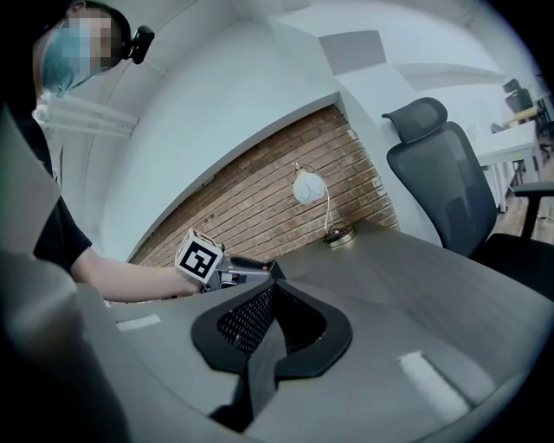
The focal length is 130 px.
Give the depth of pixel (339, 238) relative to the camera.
Approximately 51.9 centimetres.
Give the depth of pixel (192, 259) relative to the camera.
Approximately 18.9 centimetres.
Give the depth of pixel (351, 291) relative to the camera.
Approximately 24.8 centimetres.
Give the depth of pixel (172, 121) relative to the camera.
Approximately 72.8 centimetres.
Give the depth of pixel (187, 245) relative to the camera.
Approximately 18.7 centimetres.
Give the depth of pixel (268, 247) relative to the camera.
Approximately 80.3 centimetres.
